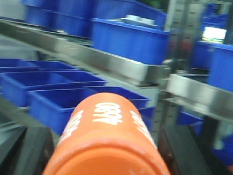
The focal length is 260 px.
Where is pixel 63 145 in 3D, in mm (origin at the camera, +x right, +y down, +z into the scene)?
(-19, 21, 96)

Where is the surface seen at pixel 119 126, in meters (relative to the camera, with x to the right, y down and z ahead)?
(0.001, 0.015, 0.105)

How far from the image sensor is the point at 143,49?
111.6cm

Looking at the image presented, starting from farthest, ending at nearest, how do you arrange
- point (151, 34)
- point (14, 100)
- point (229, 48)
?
1. point (14, 100)
2. point (151, 34)
3. point (229, 48)

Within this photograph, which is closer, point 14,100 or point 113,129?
point 113,129

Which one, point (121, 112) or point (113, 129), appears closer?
point (113, 129)

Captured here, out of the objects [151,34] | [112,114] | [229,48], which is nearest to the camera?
[112,114]

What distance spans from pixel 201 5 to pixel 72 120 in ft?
3.297

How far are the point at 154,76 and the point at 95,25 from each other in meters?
0.466

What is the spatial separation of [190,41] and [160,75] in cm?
17.9

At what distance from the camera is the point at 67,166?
3.38 inches

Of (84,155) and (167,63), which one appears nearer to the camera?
(84,155)

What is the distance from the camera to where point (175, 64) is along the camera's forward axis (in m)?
1.053

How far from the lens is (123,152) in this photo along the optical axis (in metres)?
0.086

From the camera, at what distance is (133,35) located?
113.9 centimetres

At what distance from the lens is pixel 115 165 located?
86 millimetres

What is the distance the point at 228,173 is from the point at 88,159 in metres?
0.044

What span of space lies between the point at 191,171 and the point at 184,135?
0.022 metres

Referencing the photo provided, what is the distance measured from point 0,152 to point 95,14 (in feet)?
6.044

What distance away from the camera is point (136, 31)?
3.724 feet

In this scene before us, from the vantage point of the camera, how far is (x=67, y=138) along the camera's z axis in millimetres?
102

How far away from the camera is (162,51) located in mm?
1104

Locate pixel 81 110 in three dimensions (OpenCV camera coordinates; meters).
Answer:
(-0.019, 0.012, 0.140)
